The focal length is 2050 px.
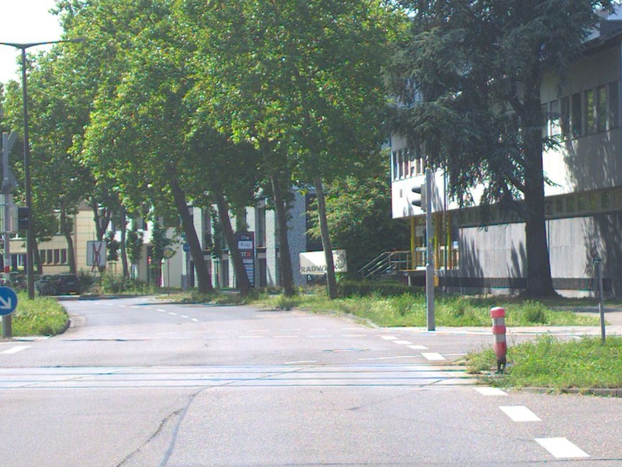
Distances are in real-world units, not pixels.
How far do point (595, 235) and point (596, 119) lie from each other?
4.53 meters

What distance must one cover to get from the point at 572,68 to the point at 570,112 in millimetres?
1425

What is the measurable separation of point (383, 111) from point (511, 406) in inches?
1905

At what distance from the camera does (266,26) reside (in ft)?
203

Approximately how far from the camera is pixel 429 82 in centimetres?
6745

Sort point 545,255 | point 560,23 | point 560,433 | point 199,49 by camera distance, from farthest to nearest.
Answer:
point 199,49
point 545,255
point 560,23
point 560,433

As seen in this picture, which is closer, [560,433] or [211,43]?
[560,433]

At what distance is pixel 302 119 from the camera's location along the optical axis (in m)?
64.3

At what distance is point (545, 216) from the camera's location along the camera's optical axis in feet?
223

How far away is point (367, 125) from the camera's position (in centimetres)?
6162

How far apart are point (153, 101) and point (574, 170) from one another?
15290 millimetres

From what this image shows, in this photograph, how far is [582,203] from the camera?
75.0 meters

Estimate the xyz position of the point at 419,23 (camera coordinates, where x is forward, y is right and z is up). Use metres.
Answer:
(63.02, 3.32, 6.42)

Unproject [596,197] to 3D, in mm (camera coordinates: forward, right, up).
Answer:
(73453, 10277, 1305)

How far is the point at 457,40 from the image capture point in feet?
213

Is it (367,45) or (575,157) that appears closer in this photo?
(367,45)

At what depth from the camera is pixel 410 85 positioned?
222ft

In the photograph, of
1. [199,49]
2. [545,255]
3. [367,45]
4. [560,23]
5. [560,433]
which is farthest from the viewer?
[199,49]

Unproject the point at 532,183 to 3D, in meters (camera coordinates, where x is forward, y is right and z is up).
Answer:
(66.05, 7.16, 1.60)

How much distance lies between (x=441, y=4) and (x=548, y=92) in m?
4.97

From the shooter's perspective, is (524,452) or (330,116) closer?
(524,452)

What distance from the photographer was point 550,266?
68.5 meters

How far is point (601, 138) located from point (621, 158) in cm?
254
